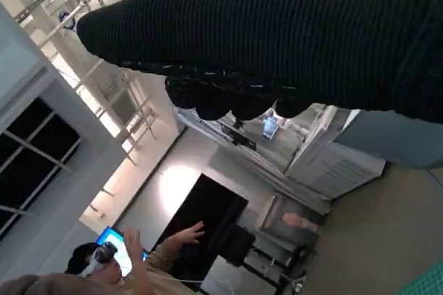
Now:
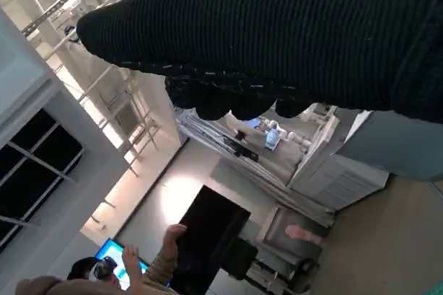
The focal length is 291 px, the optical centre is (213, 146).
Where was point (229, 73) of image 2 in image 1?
on the gripper
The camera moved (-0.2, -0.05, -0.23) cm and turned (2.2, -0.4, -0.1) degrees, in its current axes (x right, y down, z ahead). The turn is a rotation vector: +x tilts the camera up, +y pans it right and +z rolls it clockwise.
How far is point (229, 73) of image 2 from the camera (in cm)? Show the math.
Match in image 1: it moves with the camera, so can't triangulate
Estimated depth ≈ 7.2 cm
